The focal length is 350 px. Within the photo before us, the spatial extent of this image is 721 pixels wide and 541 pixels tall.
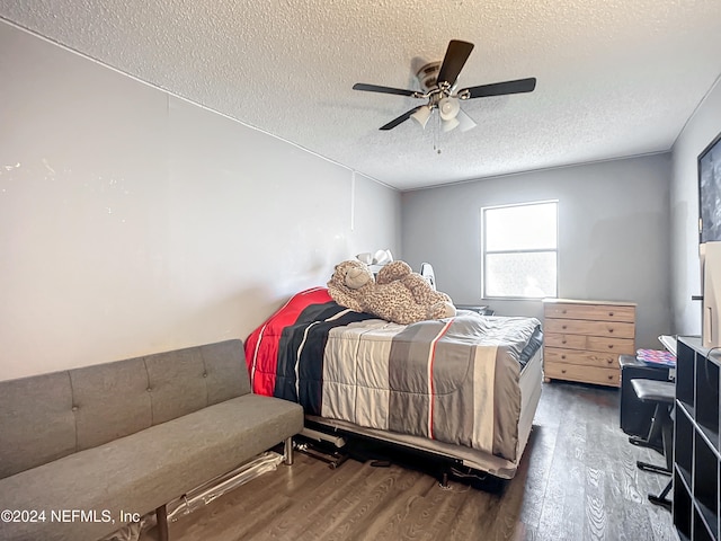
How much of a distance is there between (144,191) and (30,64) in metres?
0.75

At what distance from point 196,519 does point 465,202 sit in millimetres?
4361

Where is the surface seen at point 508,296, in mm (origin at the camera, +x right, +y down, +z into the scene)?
(1926, 344, 4492)

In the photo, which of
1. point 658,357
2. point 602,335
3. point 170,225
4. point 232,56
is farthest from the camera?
point 602,335

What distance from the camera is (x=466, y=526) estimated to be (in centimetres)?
166

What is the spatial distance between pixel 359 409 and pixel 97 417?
1388mm

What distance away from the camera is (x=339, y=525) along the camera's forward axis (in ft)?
5.52

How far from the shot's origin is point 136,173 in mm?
2125

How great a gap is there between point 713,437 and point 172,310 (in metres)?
2.77

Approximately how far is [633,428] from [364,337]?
2156 mm

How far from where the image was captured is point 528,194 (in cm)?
429

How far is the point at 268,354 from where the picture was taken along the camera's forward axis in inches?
103

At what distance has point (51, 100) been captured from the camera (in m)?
1.78

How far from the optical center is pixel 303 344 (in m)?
2.46

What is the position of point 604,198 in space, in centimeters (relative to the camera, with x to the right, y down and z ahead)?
(273, -80, 388)

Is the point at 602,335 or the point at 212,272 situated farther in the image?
the point at 602,335

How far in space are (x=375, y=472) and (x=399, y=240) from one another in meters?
3.56

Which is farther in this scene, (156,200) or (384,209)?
(384,209)

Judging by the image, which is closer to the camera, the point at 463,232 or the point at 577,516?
the point at 577,516

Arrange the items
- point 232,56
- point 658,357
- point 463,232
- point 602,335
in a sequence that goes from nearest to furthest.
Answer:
point 232,56, point 658,357, point 602,335, point 463,232

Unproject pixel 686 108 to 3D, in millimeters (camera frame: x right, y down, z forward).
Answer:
(2422, -1201, 2566)

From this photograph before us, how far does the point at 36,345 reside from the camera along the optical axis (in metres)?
1.73

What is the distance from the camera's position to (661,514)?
1726 millimetres
